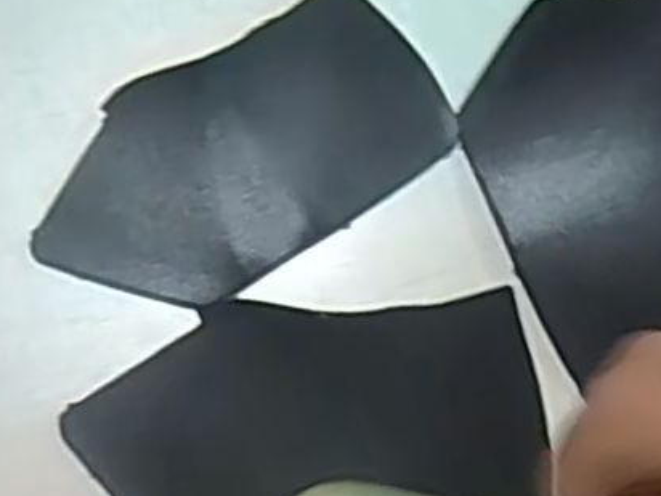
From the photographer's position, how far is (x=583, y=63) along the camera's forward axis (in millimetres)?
339

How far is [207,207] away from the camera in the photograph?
1.053ft

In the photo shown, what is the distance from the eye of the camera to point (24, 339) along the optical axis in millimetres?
305

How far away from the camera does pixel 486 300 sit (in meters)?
0.317

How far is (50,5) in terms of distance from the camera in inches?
13.32

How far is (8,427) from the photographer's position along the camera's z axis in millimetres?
297

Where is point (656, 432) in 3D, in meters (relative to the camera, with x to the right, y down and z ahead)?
(0.068, 0.038, 0.233)

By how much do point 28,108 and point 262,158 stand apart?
0.077 meters

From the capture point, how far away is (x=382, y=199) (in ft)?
1.079

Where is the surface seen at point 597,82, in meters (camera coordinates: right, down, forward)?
(0.083, -0.052, 0.334)

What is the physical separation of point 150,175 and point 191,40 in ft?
0.164

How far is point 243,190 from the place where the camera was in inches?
12.75

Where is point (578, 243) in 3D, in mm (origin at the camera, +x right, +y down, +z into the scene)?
(73, -2, 324)

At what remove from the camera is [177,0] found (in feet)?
1.131
